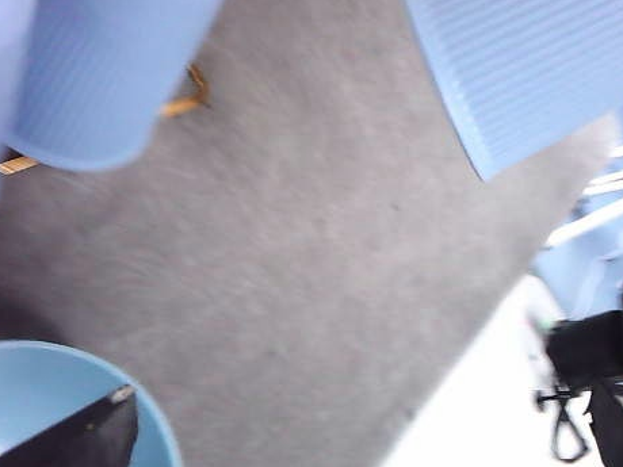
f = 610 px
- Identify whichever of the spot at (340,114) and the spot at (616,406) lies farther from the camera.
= spot at (340,114)
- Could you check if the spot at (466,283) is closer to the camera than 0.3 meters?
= no
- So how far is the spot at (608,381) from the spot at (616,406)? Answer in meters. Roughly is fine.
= 0.45
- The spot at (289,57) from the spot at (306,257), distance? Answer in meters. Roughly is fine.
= 0.17
